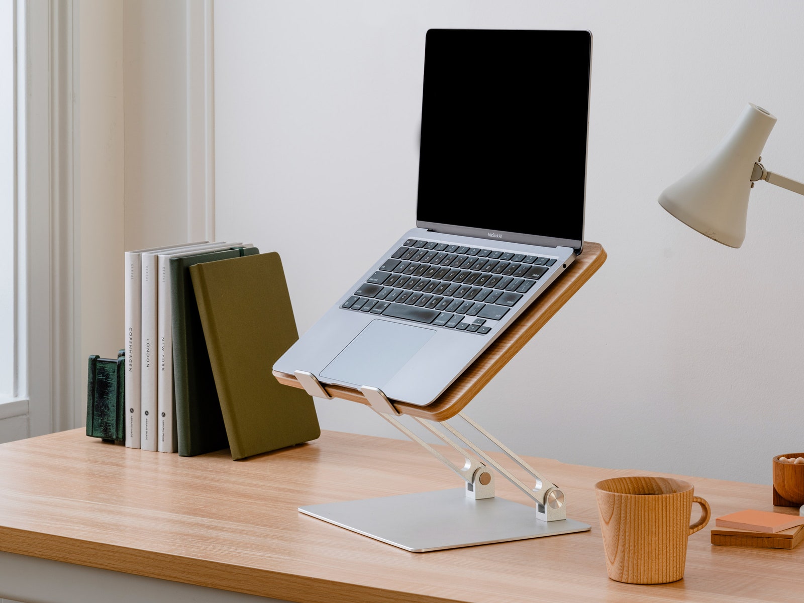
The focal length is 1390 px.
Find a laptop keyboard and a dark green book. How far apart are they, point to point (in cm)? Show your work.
Laptop keyboard: pixel (448, 285), depth ≈ 139.3 cm
Dark green book: pixel (195, 361), depth ≈ 163.4 cm
Offset in the image plane ≈ 30.2 cm
Depth offset = 163.4 - 139.3 = 24.1 cm
Total distance = sqrt(offset in the image plane^2 + depth offset^2) = sqrt(30.2^2 + 24.1^2) = 38.6 cm
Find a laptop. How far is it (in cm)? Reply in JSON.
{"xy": [470, 215], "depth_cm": 143.7}
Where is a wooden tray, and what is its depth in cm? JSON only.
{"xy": [495, 350], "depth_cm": 130.5}
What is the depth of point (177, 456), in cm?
164.2
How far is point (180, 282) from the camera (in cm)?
161.7
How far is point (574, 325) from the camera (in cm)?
189.2
